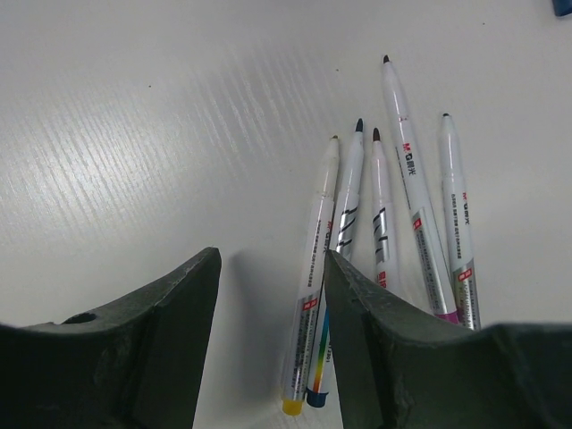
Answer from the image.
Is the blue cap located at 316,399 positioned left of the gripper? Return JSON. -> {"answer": false}
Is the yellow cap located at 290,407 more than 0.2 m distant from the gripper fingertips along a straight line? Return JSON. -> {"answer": false}
